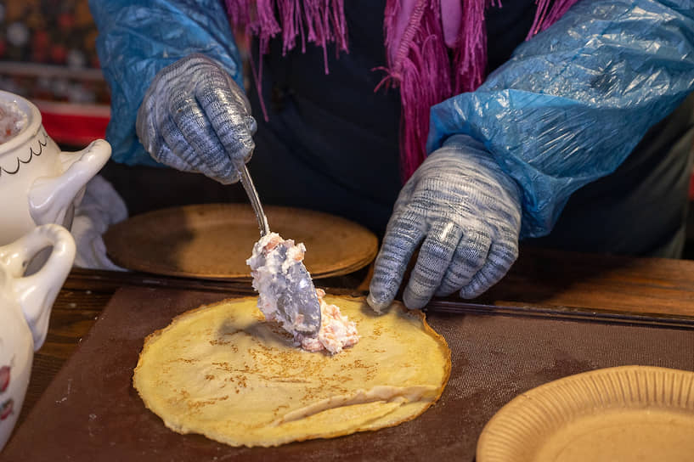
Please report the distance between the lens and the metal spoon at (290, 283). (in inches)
About 29.9 in.
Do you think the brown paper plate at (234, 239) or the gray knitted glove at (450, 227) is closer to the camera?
The gray knitted glove is nearer.
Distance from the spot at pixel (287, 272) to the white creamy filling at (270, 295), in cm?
Close to 2.6 cm.
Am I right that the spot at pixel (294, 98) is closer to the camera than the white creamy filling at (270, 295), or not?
no
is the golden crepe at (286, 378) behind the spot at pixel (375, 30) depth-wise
no
